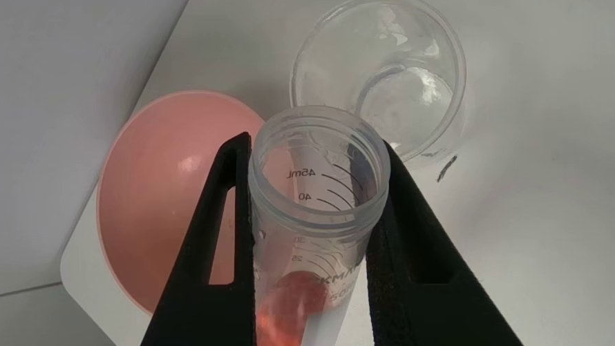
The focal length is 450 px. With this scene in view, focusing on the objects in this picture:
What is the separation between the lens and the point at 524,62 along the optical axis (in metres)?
0.287

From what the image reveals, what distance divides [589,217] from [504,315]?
0.248 ft

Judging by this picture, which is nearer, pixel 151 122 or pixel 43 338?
pixel 151 122

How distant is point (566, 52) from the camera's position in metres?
0.279

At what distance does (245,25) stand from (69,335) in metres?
0.404

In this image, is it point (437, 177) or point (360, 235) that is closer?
point (360, 235)

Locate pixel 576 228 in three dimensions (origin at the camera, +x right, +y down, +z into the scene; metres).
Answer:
(0.156, 0.032, 0.275)

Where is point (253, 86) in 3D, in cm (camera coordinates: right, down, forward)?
(-4.3, -6.8, 34.6)

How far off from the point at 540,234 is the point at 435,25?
0.152 m

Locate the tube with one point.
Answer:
[318, 194]

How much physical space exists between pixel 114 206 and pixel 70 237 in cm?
13.6

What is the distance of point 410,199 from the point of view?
10.0 centimetres

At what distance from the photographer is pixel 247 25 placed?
350 mm

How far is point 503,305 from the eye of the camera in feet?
0.940

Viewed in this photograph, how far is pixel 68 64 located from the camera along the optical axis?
0.304m

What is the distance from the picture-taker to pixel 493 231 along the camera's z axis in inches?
11.40

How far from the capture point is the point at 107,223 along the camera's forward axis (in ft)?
0.990

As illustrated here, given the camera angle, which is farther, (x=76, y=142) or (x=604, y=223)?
(x=76, y=142)
